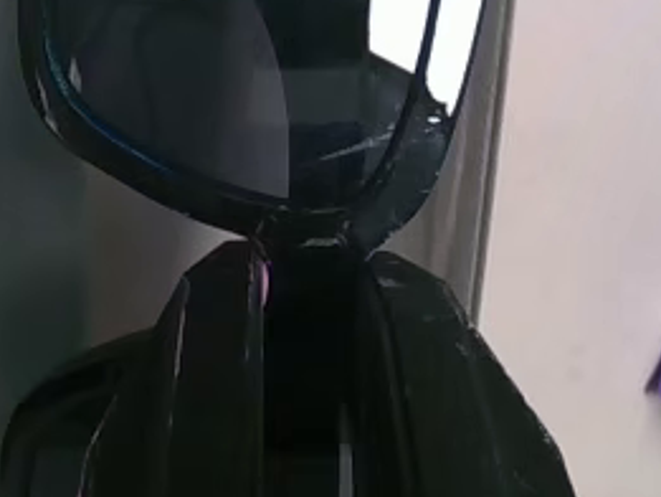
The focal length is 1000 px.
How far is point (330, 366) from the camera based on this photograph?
0.128m

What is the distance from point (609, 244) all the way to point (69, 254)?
0.519ft

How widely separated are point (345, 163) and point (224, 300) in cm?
2.3

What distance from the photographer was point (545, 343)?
27.7 cm

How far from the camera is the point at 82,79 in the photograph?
0.119 metres

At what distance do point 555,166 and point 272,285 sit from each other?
0.146 m

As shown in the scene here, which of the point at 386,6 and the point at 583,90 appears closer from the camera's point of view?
the point at 386,6

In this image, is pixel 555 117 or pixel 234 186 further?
pixel 555 117

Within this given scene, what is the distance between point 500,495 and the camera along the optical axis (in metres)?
0.087

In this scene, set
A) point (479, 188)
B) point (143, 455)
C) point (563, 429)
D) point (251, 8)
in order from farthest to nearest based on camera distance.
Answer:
point (563, 429), point (479, 188), point (251, 8), point (143, 455)

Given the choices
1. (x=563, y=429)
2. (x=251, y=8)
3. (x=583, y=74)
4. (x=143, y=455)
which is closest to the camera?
(x=143, y=455)

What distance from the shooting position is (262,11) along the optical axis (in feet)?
0.387

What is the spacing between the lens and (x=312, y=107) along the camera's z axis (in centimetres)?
12.1

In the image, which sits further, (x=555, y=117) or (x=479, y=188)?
(x=555, y=117)

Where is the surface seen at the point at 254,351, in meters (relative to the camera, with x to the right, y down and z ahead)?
(-0.008, 0.011, 0.105)

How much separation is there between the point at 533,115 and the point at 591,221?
40 mm

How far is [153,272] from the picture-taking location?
194 millimetres

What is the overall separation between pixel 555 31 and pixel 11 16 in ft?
0.450

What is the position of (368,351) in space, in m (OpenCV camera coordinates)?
(0.004, 0.011, 0.111)

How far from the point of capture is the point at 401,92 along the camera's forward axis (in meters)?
0.121

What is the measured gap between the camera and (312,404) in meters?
0.128

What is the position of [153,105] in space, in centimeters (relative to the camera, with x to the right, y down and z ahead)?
(-2.2, -1.8, 12.1)
